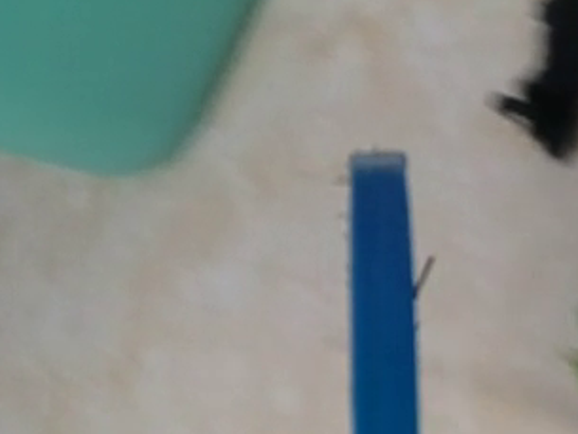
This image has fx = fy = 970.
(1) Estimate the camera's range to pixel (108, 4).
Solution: Approx. 37 cm
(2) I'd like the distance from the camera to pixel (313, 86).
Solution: Approx. 37 cm
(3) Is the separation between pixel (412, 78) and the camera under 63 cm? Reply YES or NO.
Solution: YES
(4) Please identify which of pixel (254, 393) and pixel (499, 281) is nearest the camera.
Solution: Pixel (499, 281)
